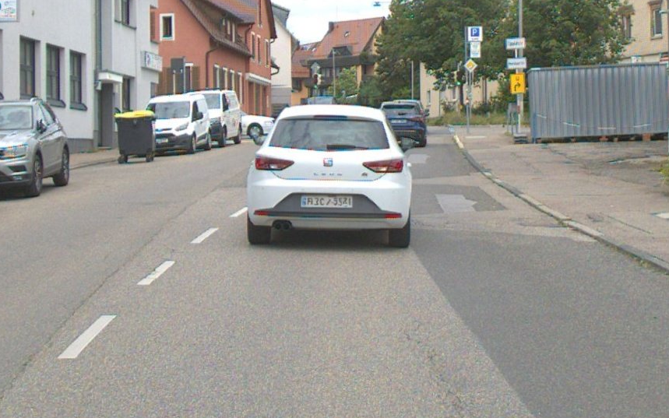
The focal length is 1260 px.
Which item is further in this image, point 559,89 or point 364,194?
point 559,89

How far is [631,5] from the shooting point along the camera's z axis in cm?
7833

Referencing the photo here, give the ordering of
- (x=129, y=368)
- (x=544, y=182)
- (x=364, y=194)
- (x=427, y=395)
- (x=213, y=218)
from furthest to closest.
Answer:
(x=544, y=182) > (x=213, y=218) > (x=364, y=194) > (x=129, y=368) > (x=427, y=395)

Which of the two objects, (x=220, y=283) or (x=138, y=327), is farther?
(x=220, y=283)

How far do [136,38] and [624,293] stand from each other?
39661 millimetres

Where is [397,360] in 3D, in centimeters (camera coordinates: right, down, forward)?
(37, 85, 756)

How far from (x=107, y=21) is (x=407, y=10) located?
120ft

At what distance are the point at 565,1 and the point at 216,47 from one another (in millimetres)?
19013

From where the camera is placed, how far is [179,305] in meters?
9.51

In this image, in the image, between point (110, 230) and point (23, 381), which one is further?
point (110, 230)

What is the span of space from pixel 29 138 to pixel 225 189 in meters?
3.40

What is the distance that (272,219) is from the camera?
1248cm

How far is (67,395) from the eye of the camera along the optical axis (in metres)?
6.74

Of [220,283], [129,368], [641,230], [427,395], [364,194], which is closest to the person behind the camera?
[427,395]

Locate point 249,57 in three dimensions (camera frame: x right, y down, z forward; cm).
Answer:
(-499, -848, 7318)

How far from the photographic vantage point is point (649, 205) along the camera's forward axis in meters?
17.5

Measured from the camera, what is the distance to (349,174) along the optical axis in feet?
40.6

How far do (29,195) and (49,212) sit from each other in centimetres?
381

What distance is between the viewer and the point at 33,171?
826 inches

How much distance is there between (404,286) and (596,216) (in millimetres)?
6631

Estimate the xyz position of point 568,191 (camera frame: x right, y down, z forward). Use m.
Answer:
(3.87, -0.28, 20.82)

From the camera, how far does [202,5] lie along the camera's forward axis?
66535 millimetres

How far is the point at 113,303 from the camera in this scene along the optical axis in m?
9.64
